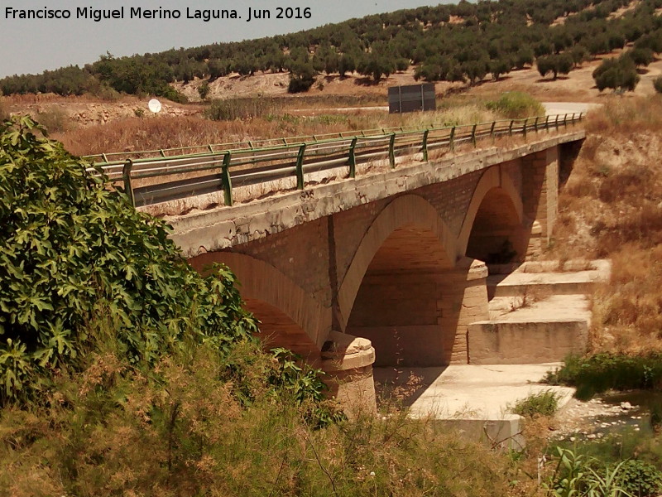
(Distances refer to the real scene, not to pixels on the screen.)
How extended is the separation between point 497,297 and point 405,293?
4.22 m

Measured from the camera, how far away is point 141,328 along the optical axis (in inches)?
224

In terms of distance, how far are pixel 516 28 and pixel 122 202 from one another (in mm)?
77053

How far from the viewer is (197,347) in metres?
5.82

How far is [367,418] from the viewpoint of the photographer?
6.39 m

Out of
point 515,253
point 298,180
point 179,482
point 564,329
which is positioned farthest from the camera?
point 515,253

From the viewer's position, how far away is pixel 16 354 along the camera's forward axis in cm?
502

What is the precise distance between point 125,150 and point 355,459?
432 inches

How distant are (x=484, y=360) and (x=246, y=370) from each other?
1445 centimetres

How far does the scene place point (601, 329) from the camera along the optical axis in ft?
64.1

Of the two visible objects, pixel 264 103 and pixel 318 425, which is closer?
pixel 318 425

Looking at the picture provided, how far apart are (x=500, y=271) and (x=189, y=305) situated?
2039 centimetres

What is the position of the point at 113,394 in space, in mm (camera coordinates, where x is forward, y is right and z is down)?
(5004, -1286, 865)

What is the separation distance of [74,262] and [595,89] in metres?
50.3

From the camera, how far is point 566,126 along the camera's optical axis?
30.6 m

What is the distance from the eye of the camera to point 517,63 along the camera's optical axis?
204 ft

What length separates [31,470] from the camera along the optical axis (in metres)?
4.58

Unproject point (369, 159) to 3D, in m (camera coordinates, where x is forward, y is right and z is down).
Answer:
(13.02, 0.59, -1.37)

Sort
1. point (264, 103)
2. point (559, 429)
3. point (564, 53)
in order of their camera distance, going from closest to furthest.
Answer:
point (559, 429) → point (264, 103) → point (564, 53)

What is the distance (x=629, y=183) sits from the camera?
29703 millimetres

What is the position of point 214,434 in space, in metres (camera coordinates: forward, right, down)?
(4.97, -0.68, 1.09)

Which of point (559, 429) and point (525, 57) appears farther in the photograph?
point (525, 57)

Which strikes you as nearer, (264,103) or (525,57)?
(264,103)
